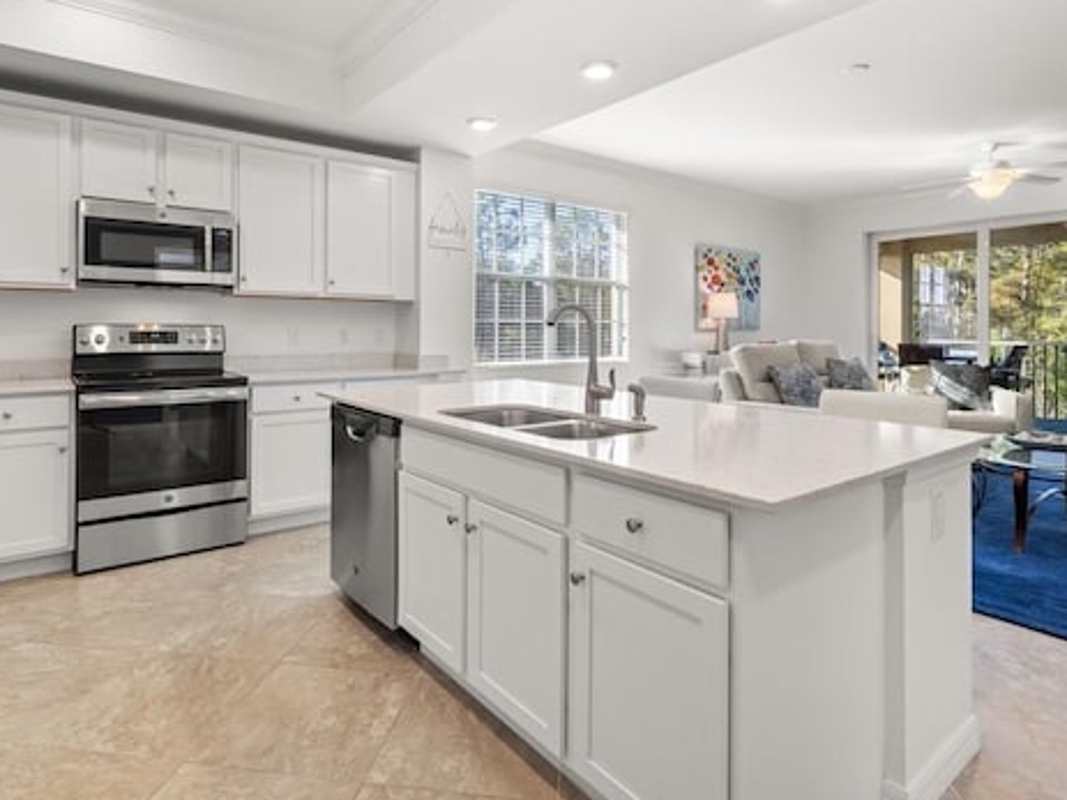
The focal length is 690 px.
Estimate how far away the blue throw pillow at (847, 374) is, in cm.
557.4
